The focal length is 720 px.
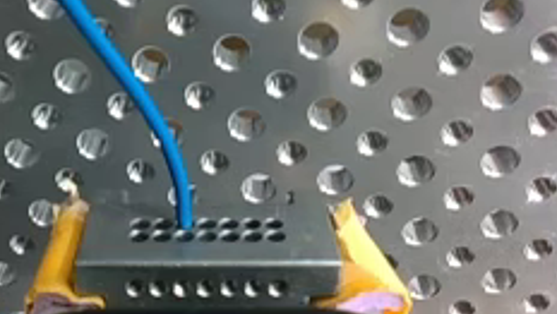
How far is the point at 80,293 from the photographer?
0.371 ft

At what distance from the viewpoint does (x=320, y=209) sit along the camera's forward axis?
12.8cm

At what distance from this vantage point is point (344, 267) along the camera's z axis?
4.70 inches

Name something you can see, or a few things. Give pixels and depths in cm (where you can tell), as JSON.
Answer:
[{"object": "dark grey connector", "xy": [205, 250], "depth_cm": 11.5}, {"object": "thin blue cable", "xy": [80, 15]}]

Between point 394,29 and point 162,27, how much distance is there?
0.054m

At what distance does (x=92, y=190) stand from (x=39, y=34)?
1.85 inches

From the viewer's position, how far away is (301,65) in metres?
0.173

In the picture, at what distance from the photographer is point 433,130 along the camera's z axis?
0.605ft

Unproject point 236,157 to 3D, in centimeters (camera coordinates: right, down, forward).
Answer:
(-1.1, 0.0, 18.8)

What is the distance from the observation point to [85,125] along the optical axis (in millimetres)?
181

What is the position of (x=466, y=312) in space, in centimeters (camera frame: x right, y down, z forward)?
(5.4, 4.5, 22.1)

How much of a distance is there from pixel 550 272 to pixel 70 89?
0.456ft

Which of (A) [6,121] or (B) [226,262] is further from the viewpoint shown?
(A) [6,121]

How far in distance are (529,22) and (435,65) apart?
2.2 cm

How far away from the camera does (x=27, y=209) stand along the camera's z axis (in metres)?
0.196

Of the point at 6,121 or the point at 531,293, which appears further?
the point at 531,293

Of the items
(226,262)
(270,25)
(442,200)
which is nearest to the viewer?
(226,262)

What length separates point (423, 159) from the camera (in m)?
0.190
